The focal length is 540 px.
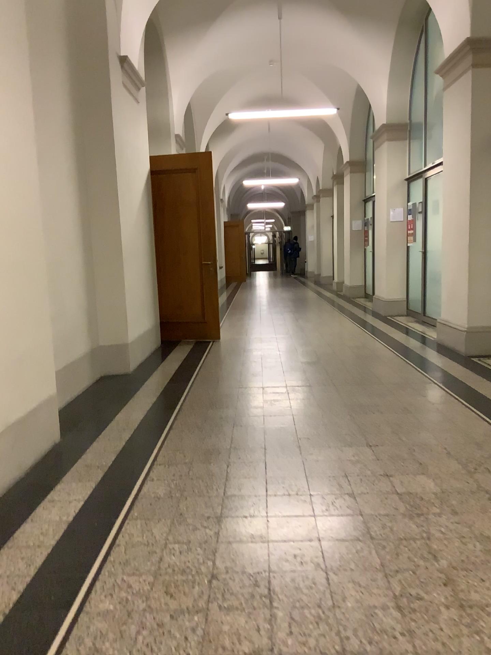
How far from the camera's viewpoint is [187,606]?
174 centimetres

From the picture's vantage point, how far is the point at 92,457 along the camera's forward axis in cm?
303

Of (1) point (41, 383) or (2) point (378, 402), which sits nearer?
(1) point (41, 383)

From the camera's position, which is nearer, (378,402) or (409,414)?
(409,414)

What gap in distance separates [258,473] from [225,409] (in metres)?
1.12

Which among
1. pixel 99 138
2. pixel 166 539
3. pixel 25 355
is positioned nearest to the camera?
pixel 166 539

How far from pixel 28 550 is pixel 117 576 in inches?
17.6

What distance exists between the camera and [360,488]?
2.53 metres

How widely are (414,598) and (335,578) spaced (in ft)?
0.86

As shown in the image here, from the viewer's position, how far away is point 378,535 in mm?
2117

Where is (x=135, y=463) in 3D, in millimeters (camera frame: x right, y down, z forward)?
(-587, 770, 2928)

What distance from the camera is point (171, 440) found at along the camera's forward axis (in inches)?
129

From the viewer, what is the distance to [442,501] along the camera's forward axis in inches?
93.3

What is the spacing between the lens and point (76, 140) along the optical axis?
16.0 ft

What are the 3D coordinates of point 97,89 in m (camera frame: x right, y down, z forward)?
(-1.34, -2.10, 4.95)

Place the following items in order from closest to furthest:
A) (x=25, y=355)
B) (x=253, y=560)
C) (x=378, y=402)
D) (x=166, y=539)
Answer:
1. (x=253, y=560)
2. (x=166, y=539)
3. (x=25, y=355)
4. (x=378, y=402)

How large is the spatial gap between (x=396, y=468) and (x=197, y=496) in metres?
1.02

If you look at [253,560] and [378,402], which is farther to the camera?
[378,402]

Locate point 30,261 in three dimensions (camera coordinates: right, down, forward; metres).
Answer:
(-1.16, -0.32, 2.95)

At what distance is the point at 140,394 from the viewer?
4336mm

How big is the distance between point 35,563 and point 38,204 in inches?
78.4

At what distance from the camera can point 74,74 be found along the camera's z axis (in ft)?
15.6

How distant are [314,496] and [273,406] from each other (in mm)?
1422
